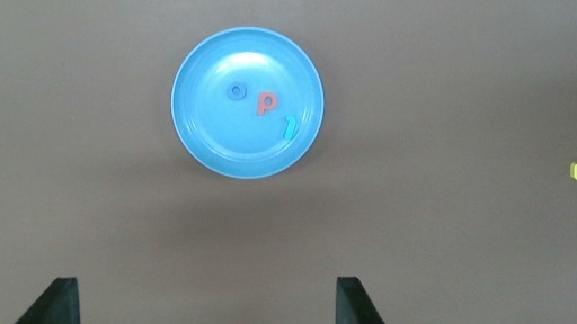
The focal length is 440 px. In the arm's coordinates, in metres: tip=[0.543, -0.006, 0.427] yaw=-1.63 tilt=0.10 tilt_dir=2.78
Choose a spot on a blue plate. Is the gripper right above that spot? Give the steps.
Blue plate: pixel (247, 97)
Where the gripper would land: (238, 111)
Error right in the image ≈ 0.013 m
Error up in the image ≈ 0.019 m
Image right, in the arm's axes = (cos(yaw), sin(yaw)) = (cos(-1.63), sin(-1.63)) = (-0.059, -0.998)
Image up, in the arm's axes = (-sin(yaw), cos(yaw)) = (0.998, -0.059)
Move = error right × image right + error up × image up = 0.013 × (-0.059, -0.998) + 0.019 × (0.998, -0.059) = (0.018, -0.014) m
New position = tip + move = (0.543, -0.006) + (0.018, -0.014) = (0.561, -0.020) m
Length of the move = √(0.018² + (-0.014)²) = 0.023 m
Lined up (within 0.02 m)? 0.023 ≥ 0.02, so no
